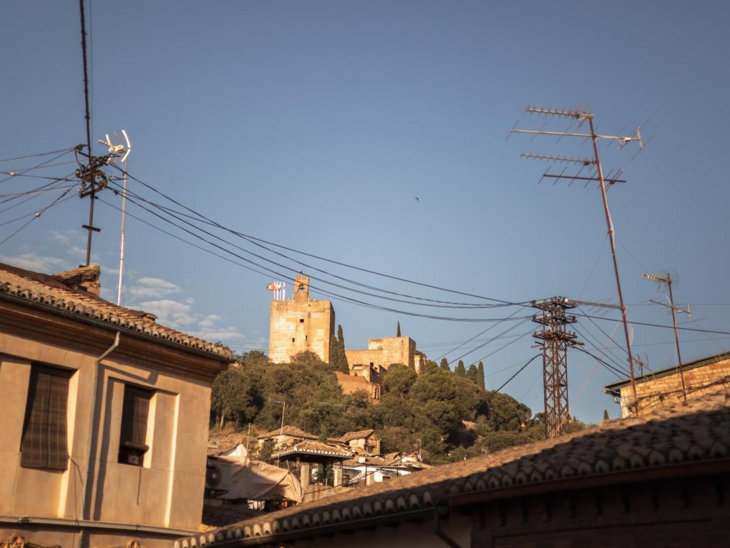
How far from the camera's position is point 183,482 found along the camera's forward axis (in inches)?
648

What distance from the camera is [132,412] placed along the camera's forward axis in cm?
1603

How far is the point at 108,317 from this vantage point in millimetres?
15287

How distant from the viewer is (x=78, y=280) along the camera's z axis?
62.0 ft

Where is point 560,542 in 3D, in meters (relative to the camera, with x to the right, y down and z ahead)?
(2.13, 2.92, 9.65)

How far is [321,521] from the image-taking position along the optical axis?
481 inches

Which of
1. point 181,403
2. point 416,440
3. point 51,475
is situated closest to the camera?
point 51,475

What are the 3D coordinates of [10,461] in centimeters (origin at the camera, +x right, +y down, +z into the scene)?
(-560, 295, 1366)

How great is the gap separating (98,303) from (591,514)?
10776 millimetres

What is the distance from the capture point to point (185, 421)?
16.8 m

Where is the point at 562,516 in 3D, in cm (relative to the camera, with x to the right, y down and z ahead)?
(216, 266, 970)

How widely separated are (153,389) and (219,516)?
394 centimetres

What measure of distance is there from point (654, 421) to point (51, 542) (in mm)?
9423

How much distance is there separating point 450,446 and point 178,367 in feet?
199

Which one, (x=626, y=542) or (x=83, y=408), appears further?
(x=83, y=408)

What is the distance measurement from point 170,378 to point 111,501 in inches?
102

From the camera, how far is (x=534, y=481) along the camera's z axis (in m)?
9.60

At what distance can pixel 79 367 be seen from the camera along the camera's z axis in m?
15.1

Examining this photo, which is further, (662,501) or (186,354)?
(186,354)

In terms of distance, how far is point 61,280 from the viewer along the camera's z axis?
60.8 feet

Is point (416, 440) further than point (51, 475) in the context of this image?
Yes

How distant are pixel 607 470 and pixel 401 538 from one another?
3896 millimetres

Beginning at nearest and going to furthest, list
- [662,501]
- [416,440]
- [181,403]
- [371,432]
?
[662,501], [181,403], [371,432], [416,440]
